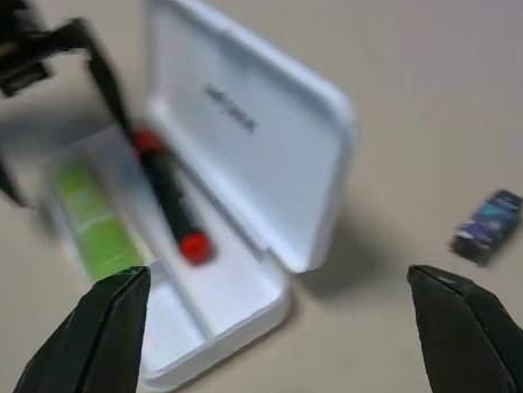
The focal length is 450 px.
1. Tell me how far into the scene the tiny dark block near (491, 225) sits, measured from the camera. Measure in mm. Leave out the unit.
226
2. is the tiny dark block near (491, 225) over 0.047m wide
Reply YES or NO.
NO
